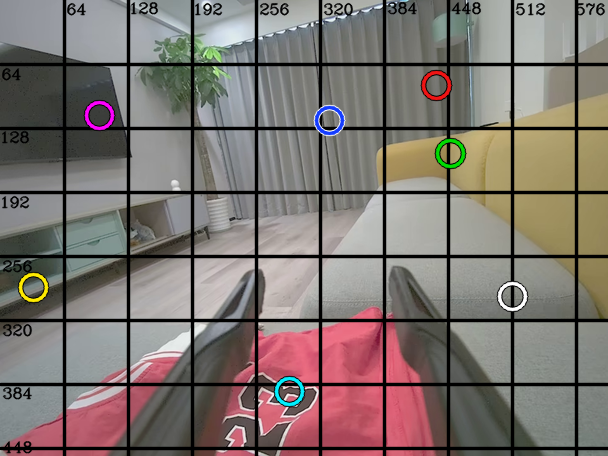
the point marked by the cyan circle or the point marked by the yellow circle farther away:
the point marked by the yellow circle
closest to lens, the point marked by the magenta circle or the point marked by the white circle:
the point marked by the white circle
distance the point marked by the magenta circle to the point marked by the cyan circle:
2.94m
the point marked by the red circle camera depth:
3.25m
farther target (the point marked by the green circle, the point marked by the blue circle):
the point marked by the blue circle
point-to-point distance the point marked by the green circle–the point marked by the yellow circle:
2.93m
